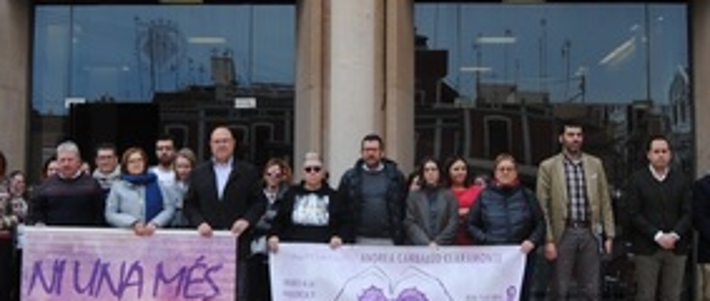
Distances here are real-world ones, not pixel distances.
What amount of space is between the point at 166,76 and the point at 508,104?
15.4 ft

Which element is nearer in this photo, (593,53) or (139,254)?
(139,254)

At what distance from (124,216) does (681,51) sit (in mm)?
8715

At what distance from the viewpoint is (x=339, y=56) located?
1343cm

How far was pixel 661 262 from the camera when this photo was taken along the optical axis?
10567mm

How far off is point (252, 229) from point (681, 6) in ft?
26.6

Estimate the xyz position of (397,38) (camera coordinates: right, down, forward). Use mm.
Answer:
(535, -1446, 14482)

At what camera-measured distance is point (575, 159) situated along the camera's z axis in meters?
10.5

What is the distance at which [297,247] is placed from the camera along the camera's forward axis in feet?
32.1

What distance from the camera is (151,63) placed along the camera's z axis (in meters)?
15.2

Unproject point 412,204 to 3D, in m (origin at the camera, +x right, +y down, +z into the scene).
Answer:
(0.53, 0.51, 10.48)

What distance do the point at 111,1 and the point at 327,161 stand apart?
13.3 feet

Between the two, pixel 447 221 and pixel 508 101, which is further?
pixel 508 101

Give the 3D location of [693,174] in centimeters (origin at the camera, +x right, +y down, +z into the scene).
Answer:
(447, 33, 1520)

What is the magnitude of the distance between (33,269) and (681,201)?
6.05 metres

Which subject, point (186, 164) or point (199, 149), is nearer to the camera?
point (186, 164)

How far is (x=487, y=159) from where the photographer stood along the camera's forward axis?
49.7ft

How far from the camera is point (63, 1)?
15.2m

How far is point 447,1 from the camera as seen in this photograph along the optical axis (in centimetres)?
1545

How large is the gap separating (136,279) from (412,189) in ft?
9.08

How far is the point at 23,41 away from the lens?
48.9ft
